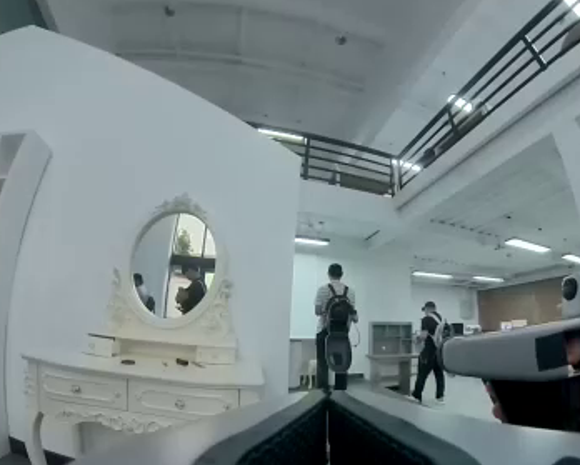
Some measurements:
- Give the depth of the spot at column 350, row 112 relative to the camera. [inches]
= 203.0
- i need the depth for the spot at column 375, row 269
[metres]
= 4.459
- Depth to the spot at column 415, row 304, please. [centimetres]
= 431.8
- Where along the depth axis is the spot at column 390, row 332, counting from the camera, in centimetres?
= 407.2
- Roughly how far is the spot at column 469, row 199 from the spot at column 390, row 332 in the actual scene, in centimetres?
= 272.1
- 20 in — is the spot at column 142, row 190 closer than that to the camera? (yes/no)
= No
